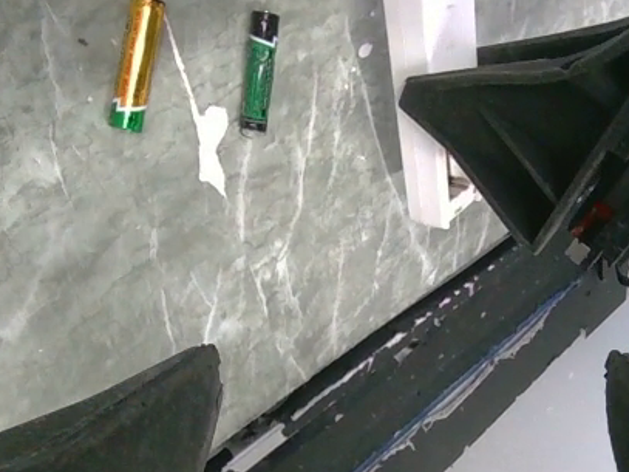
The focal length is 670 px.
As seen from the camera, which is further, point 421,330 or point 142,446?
point 421,330

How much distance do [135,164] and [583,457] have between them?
1.581 ft

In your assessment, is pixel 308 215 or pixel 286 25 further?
pixel 308 215

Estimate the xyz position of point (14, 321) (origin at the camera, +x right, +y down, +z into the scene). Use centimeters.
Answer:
(-9.4, 2.8, 23.2)

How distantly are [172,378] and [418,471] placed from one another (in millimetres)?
295

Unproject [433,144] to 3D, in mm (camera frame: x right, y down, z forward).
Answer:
(50, -38, 278)

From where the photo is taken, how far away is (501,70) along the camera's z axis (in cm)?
21.8

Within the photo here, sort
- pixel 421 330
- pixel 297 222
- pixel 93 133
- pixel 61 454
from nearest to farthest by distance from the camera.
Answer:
pixel 61 454, pixel 93 133, pixel 297 222, pixel 421 330

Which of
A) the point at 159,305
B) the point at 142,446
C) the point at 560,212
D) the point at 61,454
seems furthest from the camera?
the point at 159,305

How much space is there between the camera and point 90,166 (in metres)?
0.235

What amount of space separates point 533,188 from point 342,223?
10.5cm

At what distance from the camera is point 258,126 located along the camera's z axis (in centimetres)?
26.1

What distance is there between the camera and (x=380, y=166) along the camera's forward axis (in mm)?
317

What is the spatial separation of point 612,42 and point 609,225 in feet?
0.190

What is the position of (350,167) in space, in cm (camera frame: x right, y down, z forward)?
(1.7, -3.0, 30.5)

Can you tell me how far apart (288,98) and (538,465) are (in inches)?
14.60

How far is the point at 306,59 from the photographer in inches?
10.91

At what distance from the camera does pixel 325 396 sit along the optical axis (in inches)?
12.90

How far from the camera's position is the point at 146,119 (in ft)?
0.798

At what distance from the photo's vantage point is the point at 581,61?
184 millimetres

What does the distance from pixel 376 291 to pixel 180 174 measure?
0.122 metres

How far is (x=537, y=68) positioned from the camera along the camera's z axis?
0.205m
